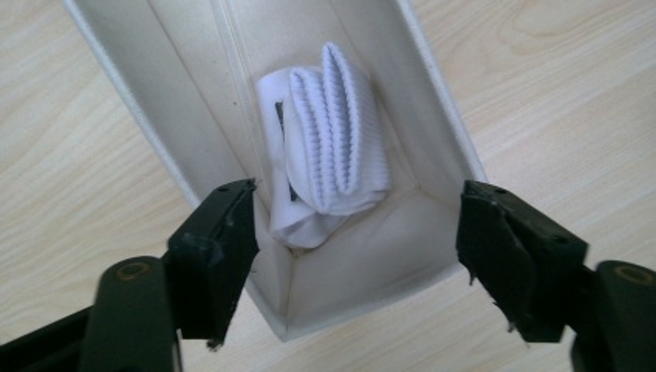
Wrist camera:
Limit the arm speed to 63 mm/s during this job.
How far does the rolled white ribbed sock at x=328, y=148 sit from the spot at pixel x=633, y=284? It's about 4.6 inches.
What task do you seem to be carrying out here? Picking up or placing a folded item
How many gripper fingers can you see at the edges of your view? There are two gripper fingers in view.
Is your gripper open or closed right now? The gripper is open.
Does the rolled white ribbed sock at x=328, y=148 appear deeper in the image than the spot at pixel x=115, y=273? Yes
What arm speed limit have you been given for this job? The arm speed limit is 63 mm/s.
Which is at less depth: the spot at pixel x=406, y=254 or the spot at pixel x=633, y=284? the spot at pixel x=633, y=284
